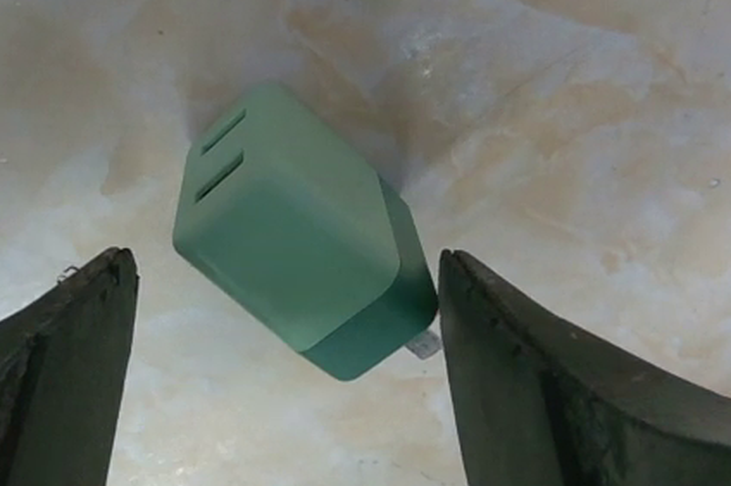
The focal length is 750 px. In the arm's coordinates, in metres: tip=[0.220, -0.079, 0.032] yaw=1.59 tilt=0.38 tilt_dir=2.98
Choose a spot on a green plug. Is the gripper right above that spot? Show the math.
Green plug: at (292, 228)
Where the gripper would land: (281, 246)
Offset right in the picture ≈ 0.000 m
Offset up in the picture ≈ 0.019 m
Picture right, in the arm's axes = (cos(yaw), sin(yaw)) = (cos(1.59), sin(1.59)) = (-0.019, 1.000)
Picture up, in the arm's axes = (-sin(yaw), cos(yaw)) = (-1.000, -0.019)
Move = offset right * picture right + offset up * picture up = 0.000 * (-0.019, 1.000) + 0.019 * (-1.000, -0.019) = (-0.019, 0.000) m
Goal = tip + move = (0.220, -0.079) + (-0.019, 0.000) = (0.201, -0.079) m
Distance to move = sqrt((-0.019)^2 + 0.000^2) = 0.019 m
Lined up (within 0.02 m)? 0.019 < 0.02, so yes
